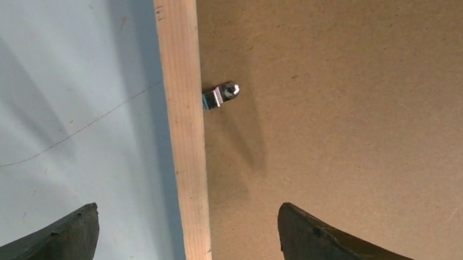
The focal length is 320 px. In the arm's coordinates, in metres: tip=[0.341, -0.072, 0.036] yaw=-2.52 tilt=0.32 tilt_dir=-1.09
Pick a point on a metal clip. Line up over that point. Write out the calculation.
Metal clip: pixel (226, 92)
Spot straight below the gripper: (186, 202)
Offset right in the image ≈ 0.018 m
Offset up in the image ≈ 0.051 m
Image right, in the arm's axes = (cos(yaw), sin(yaw)) = (cos(-2.52), sin(-2.52)) = (-0.813, -0.582)
Image up, in the arm's axes = (-sin(yaw), cos(yaw)) = (0.582, -0.813)
Move = offset right × image right + offset up × image up = 0.018 × (-0.813, -0.582) + 0.051 × (0.582, -0.813) = (0.015, -0.052) m
Target = tip + move = (0.341, -0.072) + (0.015, -0.052) = (0.356, -0.124) m
Length of the move = √(0.015² + (-0.052)²) = 0.054 m
Lined up before moving (within 0.02 m)? 0.054 ≥ 0.02, so no
